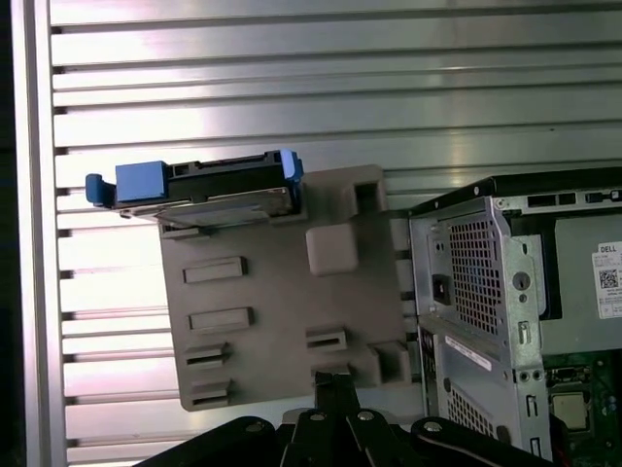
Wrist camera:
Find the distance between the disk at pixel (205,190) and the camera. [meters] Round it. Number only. 0.22
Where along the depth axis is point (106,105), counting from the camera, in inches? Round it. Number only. 15
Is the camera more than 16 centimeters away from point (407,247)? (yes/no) Yes.
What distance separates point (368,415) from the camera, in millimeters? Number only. 112
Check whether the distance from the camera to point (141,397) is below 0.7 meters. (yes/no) Yes.
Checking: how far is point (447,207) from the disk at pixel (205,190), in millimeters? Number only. 163
